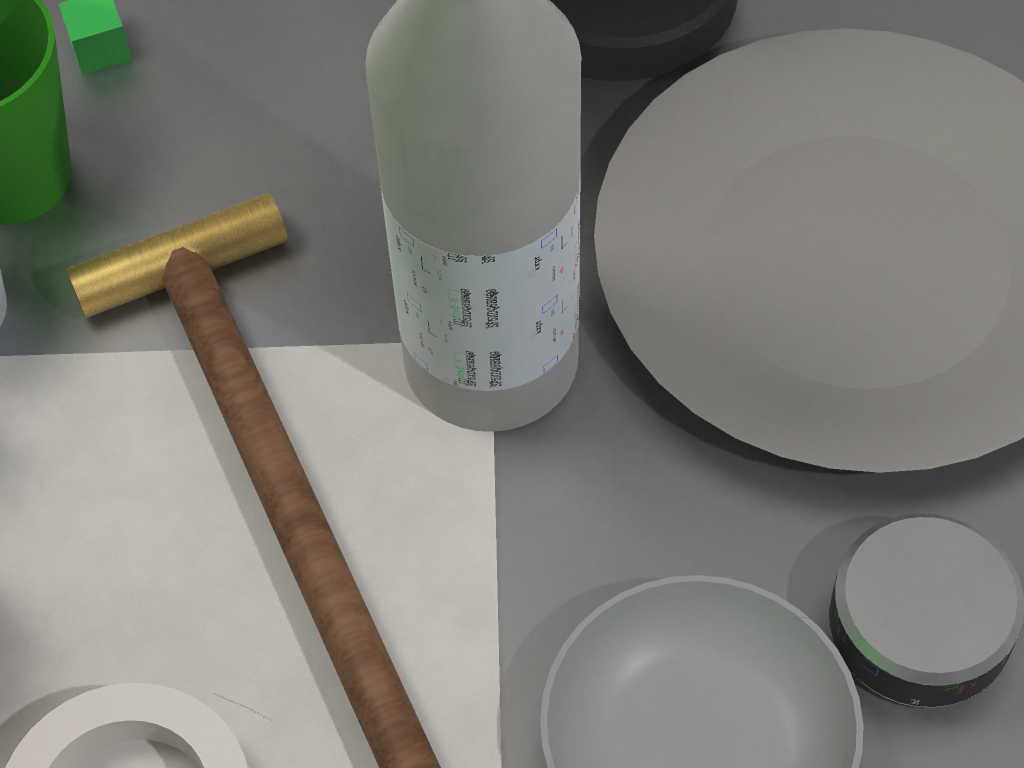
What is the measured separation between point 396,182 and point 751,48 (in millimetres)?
314

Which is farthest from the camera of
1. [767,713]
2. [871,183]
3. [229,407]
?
[871,183]

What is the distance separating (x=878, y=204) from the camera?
3.597 feet

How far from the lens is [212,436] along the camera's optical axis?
40.89 inches

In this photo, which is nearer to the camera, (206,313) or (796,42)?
(206,313)

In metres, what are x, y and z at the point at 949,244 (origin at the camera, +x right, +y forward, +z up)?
(0.225, 1.083, 0.072)

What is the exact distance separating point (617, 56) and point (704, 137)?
0.07 m

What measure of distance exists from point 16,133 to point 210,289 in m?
0.12

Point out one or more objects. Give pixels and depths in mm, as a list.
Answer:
- plate [829, 248]: 1083 mm
- can [926, 610]: 946 mm

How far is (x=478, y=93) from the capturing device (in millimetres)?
824

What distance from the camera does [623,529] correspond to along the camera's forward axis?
100.9 centimetres

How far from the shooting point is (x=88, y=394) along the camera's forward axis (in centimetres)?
105.2

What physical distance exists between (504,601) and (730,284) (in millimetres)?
208

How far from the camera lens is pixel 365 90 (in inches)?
45.15

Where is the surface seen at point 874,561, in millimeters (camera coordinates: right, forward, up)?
(165, 959, -81)

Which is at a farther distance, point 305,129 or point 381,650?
point 305,129

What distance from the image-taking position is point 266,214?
107.4 cm

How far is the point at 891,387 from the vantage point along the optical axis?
104.1 cm
